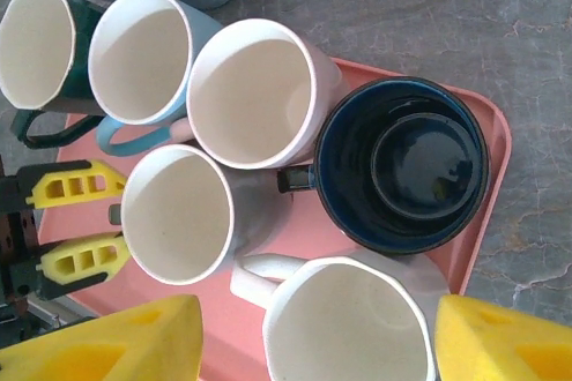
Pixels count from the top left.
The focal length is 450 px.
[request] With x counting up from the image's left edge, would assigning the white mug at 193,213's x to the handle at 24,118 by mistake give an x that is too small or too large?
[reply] too large
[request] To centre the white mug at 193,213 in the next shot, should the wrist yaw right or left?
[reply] left
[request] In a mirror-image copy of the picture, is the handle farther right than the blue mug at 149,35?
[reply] yes
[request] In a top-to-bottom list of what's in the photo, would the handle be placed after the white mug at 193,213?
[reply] no
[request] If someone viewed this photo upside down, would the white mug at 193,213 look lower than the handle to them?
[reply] no
